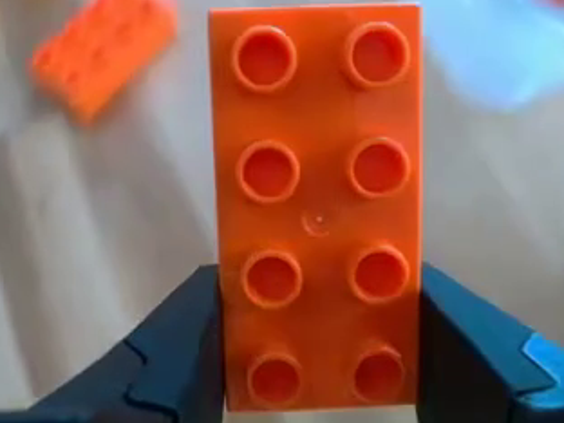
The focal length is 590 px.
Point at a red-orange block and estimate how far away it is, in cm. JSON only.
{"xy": [317, 67], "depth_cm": 8.4}
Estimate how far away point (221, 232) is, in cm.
8.7
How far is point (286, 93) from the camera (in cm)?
8.4
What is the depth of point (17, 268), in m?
0.248
